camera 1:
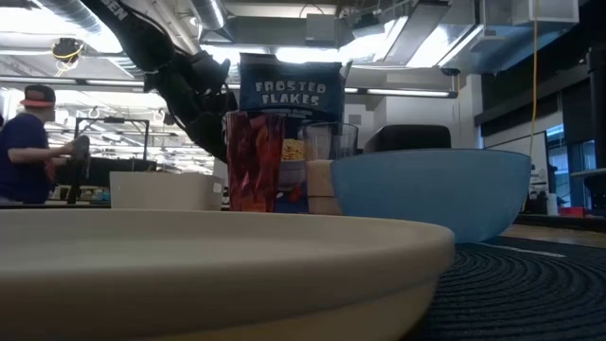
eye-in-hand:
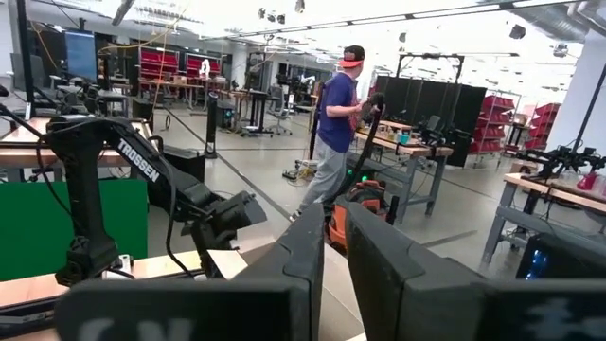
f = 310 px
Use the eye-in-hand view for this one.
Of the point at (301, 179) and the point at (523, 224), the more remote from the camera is the point at (301, 179).
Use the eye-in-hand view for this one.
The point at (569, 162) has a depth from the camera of 2.31 metres.
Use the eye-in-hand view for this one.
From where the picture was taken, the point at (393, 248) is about 0.07 metres away.
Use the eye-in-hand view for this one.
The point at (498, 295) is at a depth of 0.04 metres.
